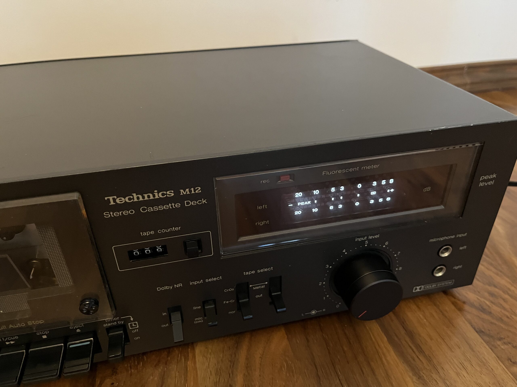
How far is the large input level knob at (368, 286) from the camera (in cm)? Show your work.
Opposite edges: (353, 257), (382, 316)
True size ≈ 3.6 cm
Apparent size = √((382 − 353)² + (316 − 257)²) = 66 px
Focal length ≈ 390 px
Distance from the camera = focal length × true size ÷ apparent size = 390 × 3.6 ÷ 66 = 21.3 cm
